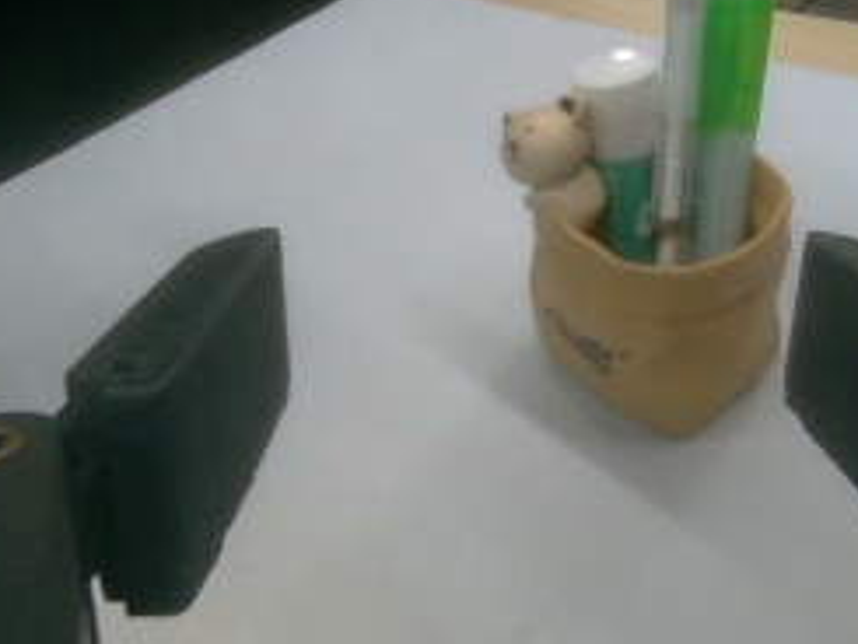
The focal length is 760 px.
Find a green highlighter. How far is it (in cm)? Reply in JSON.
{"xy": [740, 12], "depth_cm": 21.8}
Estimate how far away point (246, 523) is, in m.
0.26
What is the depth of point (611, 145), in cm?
22.9
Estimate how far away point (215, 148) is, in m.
0.46
